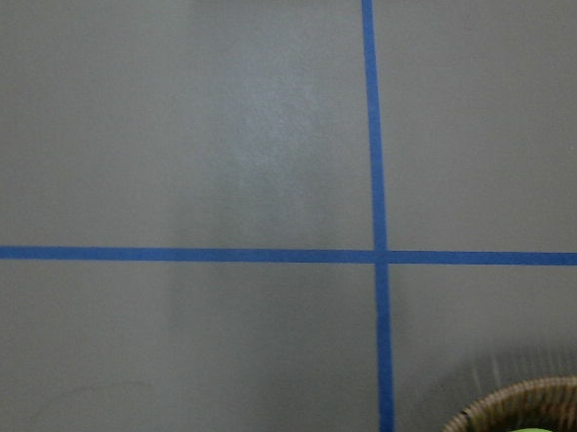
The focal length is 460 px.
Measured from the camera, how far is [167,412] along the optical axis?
0.294 m

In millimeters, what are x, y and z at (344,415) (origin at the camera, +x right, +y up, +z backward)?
(36, -130, -297)

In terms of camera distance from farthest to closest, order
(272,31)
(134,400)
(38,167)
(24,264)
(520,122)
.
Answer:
(272,31) > (520,122) > (38,167) > (24,264) > (134,400)

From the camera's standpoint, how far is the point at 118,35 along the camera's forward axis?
398 mm

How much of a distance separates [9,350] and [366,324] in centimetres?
24.1

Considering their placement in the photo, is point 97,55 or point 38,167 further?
point 97,55

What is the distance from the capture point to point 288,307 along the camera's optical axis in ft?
1.051

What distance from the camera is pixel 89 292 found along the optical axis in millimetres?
319

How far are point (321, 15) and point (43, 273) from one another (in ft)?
1.033

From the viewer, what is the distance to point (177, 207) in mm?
343

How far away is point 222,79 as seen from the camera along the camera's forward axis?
0.385 metres

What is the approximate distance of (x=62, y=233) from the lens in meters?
0.333

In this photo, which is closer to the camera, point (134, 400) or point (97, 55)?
point (134, 400)

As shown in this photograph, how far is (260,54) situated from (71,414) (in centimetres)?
30.8

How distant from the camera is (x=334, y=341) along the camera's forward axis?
313 millimetres

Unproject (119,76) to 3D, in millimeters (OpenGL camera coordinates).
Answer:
(-141, 116, -382)

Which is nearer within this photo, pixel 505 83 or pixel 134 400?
pixel 134 400

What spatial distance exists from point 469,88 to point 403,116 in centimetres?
6.7

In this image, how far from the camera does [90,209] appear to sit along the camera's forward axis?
1.116ft

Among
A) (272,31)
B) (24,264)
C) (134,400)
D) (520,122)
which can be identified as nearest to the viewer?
(134,400)

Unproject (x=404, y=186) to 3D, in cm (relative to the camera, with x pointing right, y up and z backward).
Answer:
(9.1, 2.3, -35.6)

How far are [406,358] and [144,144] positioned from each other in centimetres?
25.3

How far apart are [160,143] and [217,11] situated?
0.461ft
